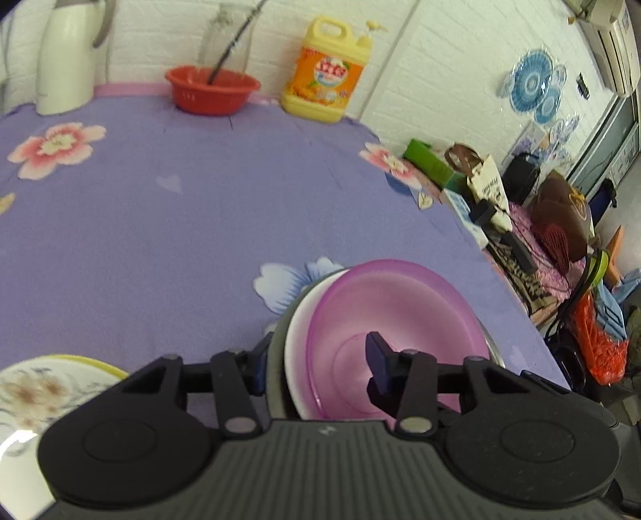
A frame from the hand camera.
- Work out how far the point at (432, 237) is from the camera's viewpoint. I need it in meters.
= 0.422
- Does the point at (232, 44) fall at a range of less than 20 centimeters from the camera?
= No.
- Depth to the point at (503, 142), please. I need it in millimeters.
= 1061
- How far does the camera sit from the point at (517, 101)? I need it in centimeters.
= 88.8
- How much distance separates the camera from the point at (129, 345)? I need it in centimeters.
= 16.6
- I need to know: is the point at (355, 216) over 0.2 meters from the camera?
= Yes.
